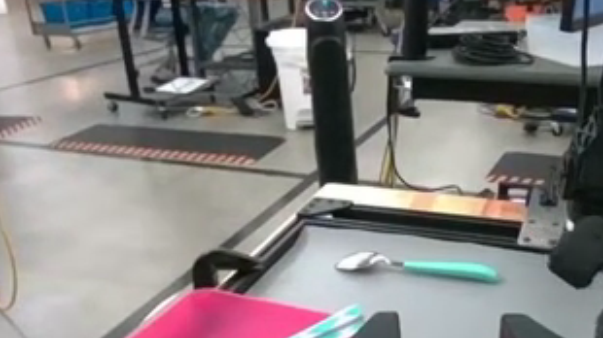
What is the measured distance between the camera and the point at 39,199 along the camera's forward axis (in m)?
3.505

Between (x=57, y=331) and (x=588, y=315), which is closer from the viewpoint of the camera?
(x=588, y=315)

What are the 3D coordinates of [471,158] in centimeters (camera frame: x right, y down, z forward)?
(93.8, -6.0, 339.1)

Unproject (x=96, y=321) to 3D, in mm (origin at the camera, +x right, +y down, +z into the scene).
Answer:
(-721, 549, 2326)

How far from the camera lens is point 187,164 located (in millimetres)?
3814

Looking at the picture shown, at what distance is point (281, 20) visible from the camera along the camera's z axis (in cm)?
544.0

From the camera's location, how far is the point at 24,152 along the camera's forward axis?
4.256 m

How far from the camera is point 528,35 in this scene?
116.6 centimetres

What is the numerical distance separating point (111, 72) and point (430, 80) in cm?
519.7

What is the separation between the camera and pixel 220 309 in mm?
591

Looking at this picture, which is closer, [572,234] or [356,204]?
[572,234]

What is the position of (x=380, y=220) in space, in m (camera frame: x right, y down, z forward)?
(0.110, 0.071, 0.859)

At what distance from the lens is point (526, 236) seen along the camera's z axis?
74.8 centimetres

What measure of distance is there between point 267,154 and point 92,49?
351.1cm

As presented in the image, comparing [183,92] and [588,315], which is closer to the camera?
[588,315]

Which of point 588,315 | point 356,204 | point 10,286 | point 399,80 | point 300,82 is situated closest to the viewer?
point 588,315

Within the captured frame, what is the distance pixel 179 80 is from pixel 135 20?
93.7cm

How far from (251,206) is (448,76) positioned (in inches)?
84.10

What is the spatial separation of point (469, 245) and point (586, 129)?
0.205 meters

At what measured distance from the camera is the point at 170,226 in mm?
3051

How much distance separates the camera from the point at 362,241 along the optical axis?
802 millimetres

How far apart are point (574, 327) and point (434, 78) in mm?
635

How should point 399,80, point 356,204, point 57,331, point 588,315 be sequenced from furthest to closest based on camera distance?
point 57,331
point 399,80
point 356,204
point 588,315
